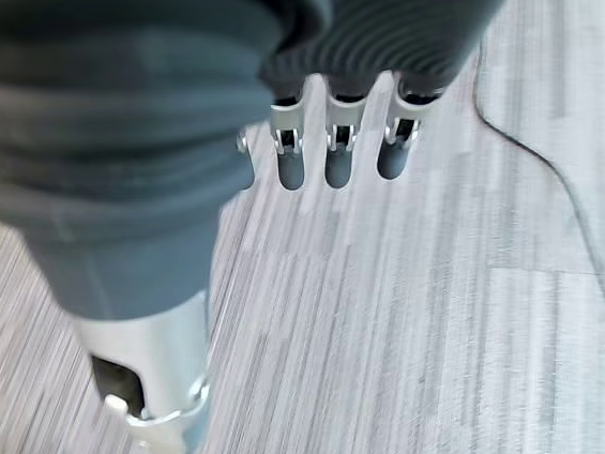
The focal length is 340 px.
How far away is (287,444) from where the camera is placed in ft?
2.112

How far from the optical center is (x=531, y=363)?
53.3 cm

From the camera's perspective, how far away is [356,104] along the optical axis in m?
0.155

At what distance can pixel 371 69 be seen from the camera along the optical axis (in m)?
0.090

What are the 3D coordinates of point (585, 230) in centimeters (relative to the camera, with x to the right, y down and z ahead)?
(46.8, 0.8, 60.8)

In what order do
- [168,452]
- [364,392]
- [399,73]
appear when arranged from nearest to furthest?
[168,452]
[399,73]
[364,392]

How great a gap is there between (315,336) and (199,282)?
2.277 ft

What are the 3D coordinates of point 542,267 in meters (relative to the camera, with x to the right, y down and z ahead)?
(0.389, 0.068, 0.587)

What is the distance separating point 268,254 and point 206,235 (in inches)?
31.87

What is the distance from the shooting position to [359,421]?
60.3cm

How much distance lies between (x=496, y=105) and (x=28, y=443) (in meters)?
1.627

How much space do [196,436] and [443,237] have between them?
66.7 cm

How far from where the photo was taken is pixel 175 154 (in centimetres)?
4.8

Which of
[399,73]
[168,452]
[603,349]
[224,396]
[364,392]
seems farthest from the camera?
[224,396]

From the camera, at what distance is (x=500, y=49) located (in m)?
0.824

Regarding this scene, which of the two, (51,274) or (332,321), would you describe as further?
(332,321)

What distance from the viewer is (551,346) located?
532mm

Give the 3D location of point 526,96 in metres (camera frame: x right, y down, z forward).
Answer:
(0.451, -0.261, 0.752)

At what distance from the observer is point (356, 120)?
0.167 m

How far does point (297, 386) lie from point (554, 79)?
807mm

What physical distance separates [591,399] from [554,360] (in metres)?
0.063

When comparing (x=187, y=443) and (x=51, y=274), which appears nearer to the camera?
(x=51, y=274)

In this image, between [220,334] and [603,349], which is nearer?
[603,349]
